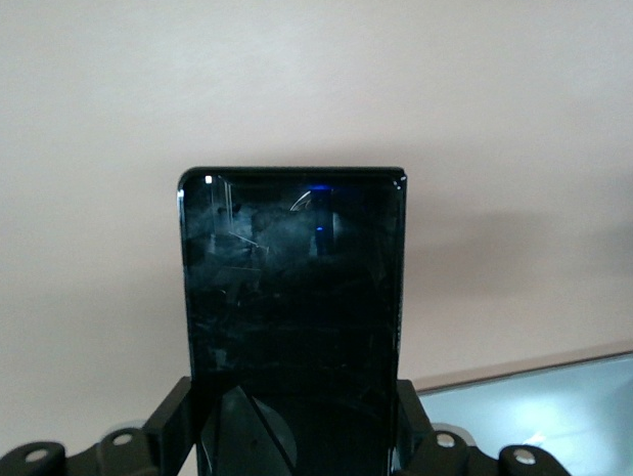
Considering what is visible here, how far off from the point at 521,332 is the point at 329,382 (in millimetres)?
399

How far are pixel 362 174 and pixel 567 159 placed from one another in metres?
0.365

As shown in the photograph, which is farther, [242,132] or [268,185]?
[242,132]

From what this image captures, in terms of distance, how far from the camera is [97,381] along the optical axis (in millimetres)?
420

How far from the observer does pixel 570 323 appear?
452mm

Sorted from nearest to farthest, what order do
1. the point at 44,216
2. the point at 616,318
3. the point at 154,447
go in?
the point at 154,447 < the point at 44,216 < the point at 616,318

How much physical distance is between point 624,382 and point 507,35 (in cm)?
43.9

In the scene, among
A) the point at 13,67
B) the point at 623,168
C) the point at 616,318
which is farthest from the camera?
the point at 616,318

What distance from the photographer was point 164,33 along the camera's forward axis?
32.6 cm

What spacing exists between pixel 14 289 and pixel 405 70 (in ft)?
1.379

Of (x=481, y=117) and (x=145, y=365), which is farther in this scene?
(x=145, y=365)

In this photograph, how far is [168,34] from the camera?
0.326 metres

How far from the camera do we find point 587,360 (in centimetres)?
47.0

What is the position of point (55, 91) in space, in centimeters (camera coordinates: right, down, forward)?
(-21.8, -12.2, 33.2)

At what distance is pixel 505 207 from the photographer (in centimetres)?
40.0

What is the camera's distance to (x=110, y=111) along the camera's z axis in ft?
1.118

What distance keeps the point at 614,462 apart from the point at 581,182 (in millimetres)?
402

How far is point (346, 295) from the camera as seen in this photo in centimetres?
12.5

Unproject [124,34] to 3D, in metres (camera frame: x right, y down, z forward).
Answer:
(-0.156, -0.165, 0.323)

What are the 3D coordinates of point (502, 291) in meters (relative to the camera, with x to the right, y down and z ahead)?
(0.204, 0.058, 0.430)

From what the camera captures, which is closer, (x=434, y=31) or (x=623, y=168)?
(x=434, y=31)

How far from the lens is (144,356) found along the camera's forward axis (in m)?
0.416

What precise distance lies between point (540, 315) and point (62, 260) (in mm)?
506
